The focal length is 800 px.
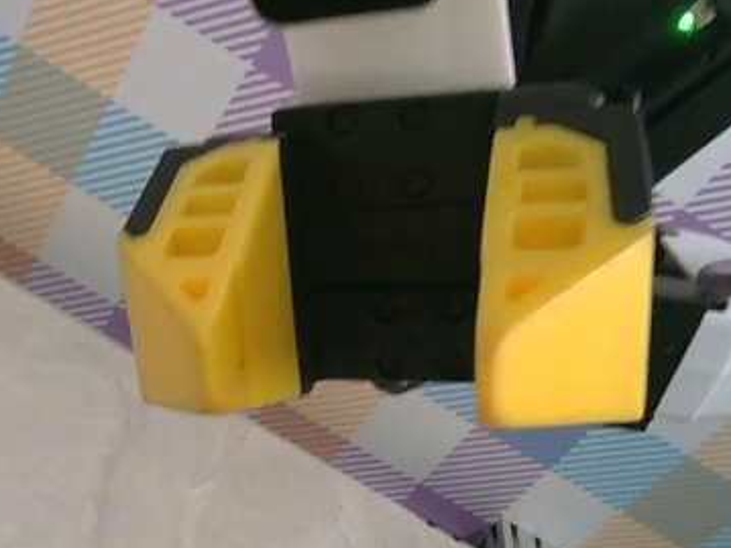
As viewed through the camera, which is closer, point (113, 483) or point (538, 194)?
point (538, 194)

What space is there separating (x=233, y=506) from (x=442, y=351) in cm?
46.4

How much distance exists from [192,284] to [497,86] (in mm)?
87

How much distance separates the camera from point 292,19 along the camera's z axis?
175 millimetres

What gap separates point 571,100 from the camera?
0.16 metres

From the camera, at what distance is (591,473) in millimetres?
796

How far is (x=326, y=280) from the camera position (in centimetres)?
19.6

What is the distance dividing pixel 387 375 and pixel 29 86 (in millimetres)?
577

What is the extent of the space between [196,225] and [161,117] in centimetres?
55.5

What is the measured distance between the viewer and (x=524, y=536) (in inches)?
32.30

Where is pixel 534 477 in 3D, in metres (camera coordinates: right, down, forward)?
(0.163, 0.201, 0.803)

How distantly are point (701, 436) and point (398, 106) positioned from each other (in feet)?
2.25

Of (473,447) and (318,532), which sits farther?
(473,447)

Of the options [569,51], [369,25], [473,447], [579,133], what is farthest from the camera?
[473,447]

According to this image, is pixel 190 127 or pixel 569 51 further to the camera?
pixel 190 127

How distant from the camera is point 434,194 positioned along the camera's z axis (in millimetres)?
185

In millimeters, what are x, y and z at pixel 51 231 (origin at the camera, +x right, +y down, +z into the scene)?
(-292, -41, 717)

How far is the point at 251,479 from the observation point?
0.65 meters

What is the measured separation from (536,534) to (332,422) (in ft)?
0.80

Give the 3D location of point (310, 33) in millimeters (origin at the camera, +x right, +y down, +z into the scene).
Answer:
(-13, -52, 179)

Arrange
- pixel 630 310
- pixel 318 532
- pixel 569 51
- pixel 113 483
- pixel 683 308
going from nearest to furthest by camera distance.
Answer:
pixel 630 310, pixel 569 51, pixel 683 308, pixel 113 483, pixel 318 532

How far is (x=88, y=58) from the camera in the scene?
0.65 metres

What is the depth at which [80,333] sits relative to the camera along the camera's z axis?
0.66 metres
